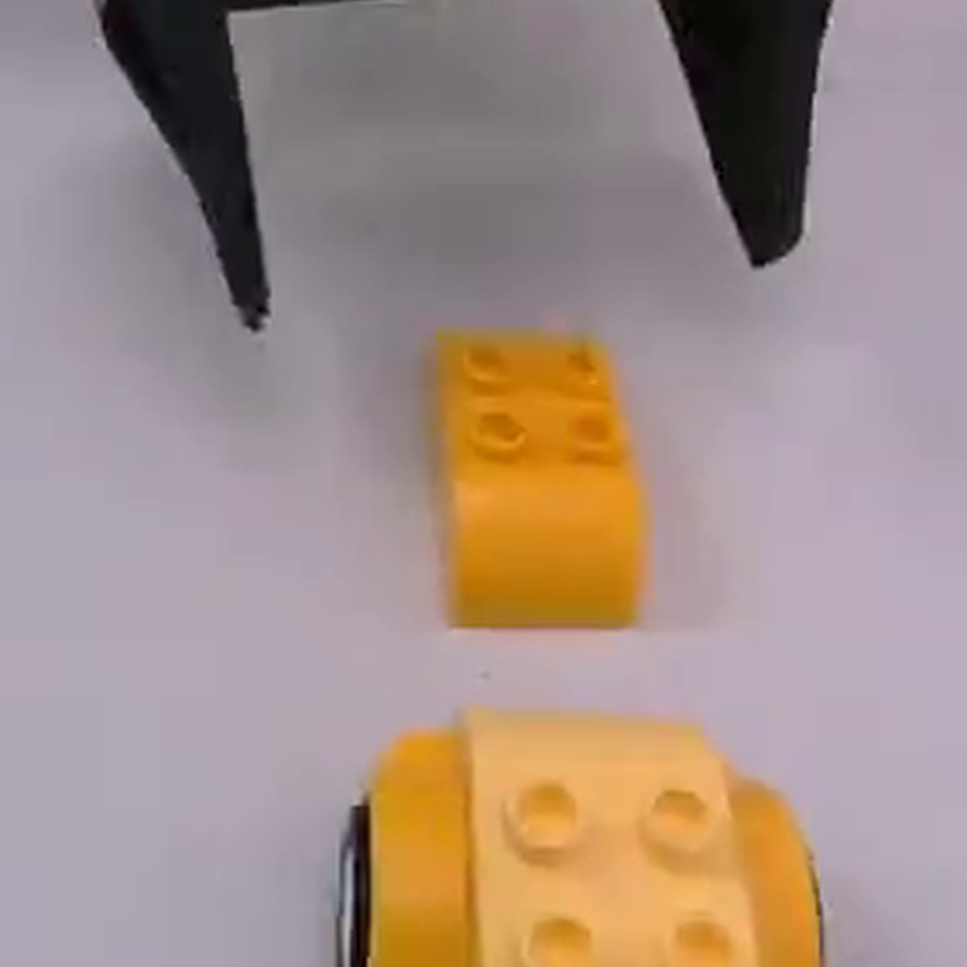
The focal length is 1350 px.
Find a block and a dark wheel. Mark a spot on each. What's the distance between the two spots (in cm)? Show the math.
Block: pixel (543, 519), depth ≈ 22.1 cm
Dark wheel: pixel (354, 879), depth ≈ 17.2 cm
Gap in the image plane ≈ 5.1 cm
Depth gap = 22.1 - 17.2 = 4.9 cm
Straight-line distance = sqrt(gap in the image plane^2 + depth gap^2) = sqrt(5.1^2 + 4.9^2) = 7.1 cm
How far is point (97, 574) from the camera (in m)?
0.227
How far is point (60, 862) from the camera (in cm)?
19.2
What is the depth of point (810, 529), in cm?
25.0
